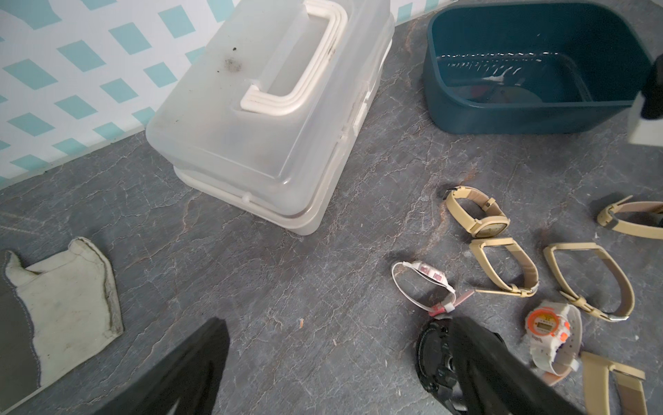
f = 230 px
the black watch @ <436, 355> lateral side relative to the gripper: Right.
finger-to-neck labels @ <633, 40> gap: Not in this picture.
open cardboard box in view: No.
Own-frame vertical TCP shift toward the teal box @ <502, 115>: Up.
